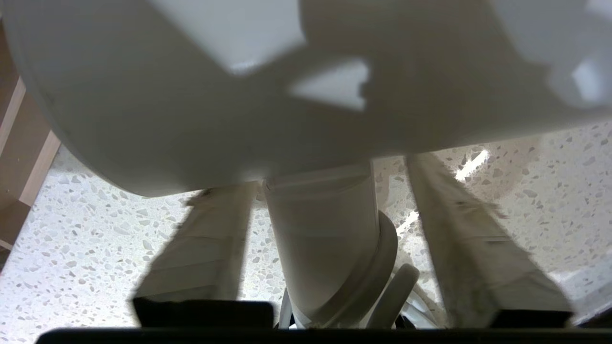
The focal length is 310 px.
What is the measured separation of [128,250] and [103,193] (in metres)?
0.04

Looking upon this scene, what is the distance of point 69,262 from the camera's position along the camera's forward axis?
0.18m

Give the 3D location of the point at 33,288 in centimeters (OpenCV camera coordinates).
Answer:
(-17.0, 7.1, 19.3)

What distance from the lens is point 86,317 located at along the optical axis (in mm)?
204

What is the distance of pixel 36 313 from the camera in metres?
0.20

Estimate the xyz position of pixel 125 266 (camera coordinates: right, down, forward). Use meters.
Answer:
(-0.108, 0.055, 0.184)

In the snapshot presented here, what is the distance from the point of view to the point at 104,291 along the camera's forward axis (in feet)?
0.64

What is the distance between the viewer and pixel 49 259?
0.18 meters

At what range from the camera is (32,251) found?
0.594 ft

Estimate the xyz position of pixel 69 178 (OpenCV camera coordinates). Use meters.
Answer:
(-0.122, 0.002, 0.159)

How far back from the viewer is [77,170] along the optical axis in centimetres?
15.6

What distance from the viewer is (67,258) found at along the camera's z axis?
0.18 m

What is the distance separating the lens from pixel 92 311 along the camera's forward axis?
20.1 cm

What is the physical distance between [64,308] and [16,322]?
3.7 centimetres
